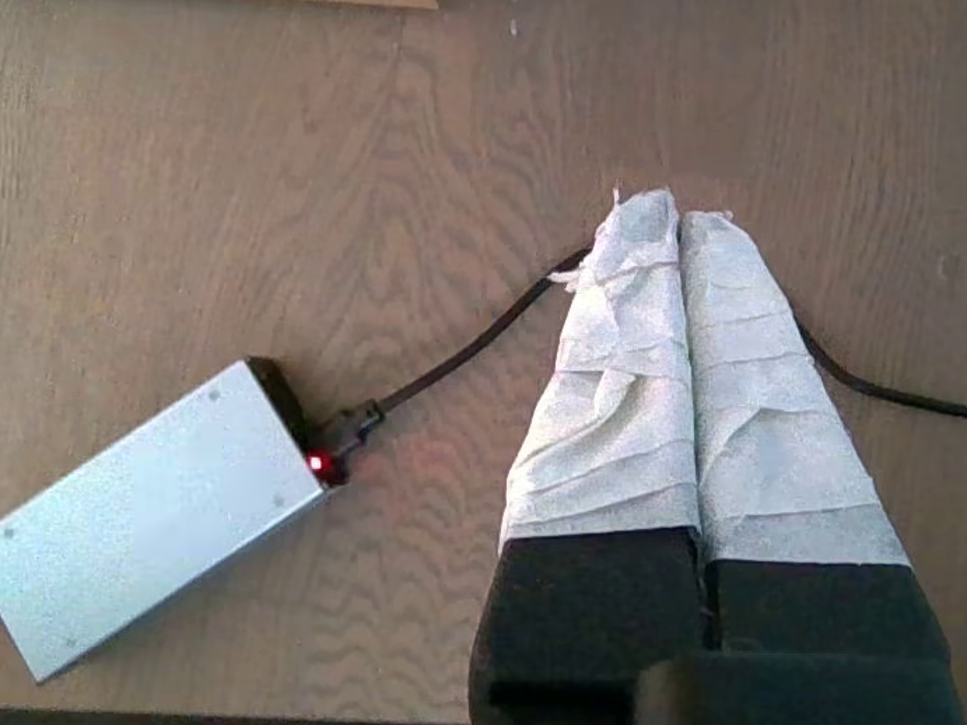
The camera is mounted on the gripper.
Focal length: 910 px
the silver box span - 22cm
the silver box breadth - 10cm
